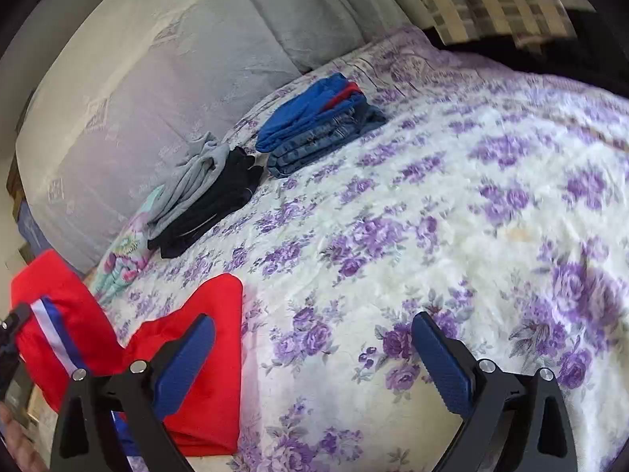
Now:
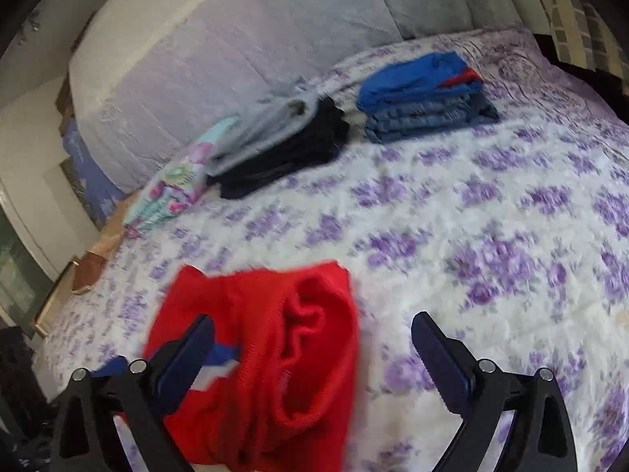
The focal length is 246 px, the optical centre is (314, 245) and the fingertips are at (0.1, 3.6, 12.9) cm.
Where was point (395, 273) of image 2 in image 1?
[282, 274]
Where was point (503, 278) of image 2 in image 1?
[371, 248]
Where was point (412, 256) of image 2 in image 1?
[296, 256]
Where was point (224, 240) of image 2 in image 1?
[168, 292]
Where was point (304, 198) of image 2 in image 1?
[222, 240]
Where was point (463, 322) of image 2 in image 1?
[336, 293]
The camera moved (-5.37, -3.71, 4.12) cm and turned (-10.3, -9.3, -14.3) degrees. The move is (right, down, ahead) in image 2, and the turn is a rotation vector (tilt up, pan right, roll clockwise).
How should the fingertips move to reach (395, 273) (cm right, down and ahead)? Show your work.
Match in image 1: (282, 274)
Lens distortion: small
Corrected for the turn = (282, 274) rotated by (10.3, 9.3, 14.3) degrees = (321, 226)
Shift in x = 321 − 395 = -74 px
Pixels from centre = 321 − 314 = 7 px
Depth = (focal length × move right − pixels from centre × move ahead) ÷ shift = (246 × (-5.37) − 7 × 4.12) ÷ (-74) = (-1321.02 − 28.84) ÷ (-74) = -1349.86 ÷ (-74) = 18.2 cm
Right of the camera ≈ 6.2 cm
Down from the camera ≈ 2.2 cm
Offset = (right, down, depth) − fingertips = (6.2, 2.2, 18.2) − (0.1, 3.6, 12.9) = (6.1, -1.4, 5.3) cm
Between the fingers? no
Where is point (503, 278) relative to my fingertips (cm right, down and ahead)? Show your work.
Match in image 1: (371, 248)
Lens distortion: too large to triangulate
Depth ≈ 12.6 cm
Right of the camera ≈ 12.6 cm
Down from the camera ≈ 2.2 cm
Offset = (right, down, depth) − fingertips = (12.6, 2.2, 12.6) − (0.1, 3.6, 12.9) = (12.5, -1.4, -0.3) cm
Between the fingers? no
